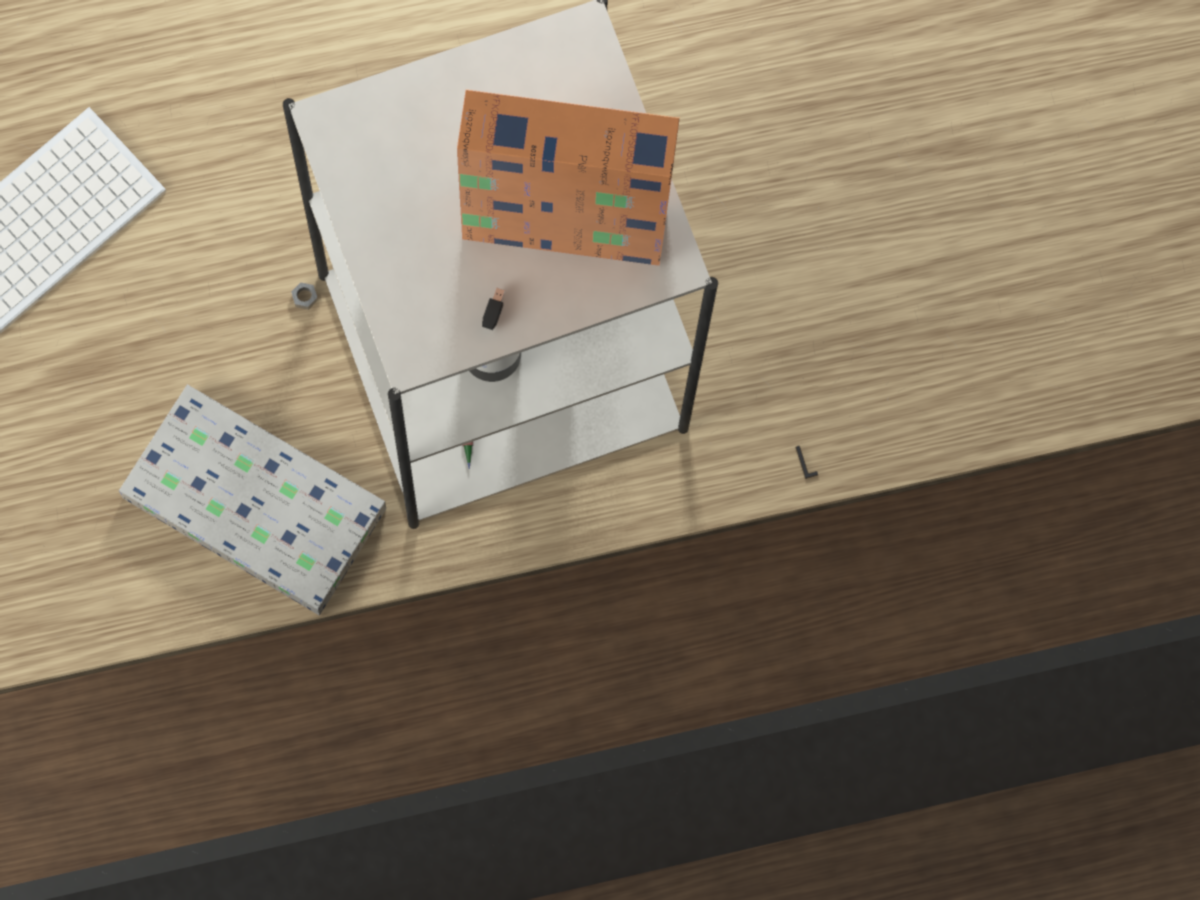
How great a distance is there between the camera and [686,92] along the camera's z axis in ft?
13.03

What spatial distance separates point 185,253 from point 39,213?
167mm

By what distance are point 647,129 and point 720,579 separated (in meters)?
1.50

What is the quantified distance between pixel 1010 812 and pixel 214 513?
3.837ft

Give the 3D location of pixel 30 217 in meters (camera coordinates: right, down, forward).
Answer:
(-0.632, -0.258, 3.904)

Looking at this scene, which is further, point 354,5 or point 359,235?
point 354,5

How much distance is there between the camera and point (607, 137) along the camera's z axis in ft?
9.95

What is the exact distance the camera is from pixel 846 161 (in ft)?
12.98

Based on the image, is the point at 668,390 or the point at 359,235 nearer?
the point at 359,235

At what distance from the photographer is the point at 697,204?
3.94m

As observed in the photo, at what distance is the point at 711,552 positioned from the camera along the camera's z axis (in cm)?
446.7

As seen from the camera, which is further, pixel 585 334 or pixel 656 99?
pixel 656 99

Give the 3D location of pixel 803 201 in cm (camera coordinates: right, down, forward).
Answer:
(22.8, -27.9, 394.5)

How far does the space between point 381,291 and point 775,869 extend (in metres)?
1.35

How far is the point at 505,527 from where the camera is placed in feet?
12.65

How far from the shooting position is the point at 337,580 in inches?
149.96

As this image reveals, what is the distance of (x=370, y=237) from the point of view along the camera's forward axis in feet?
10.82

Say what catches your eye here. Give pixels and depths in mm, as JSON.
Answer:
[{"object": "plug", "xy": [493, 310], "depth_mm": 3273}]
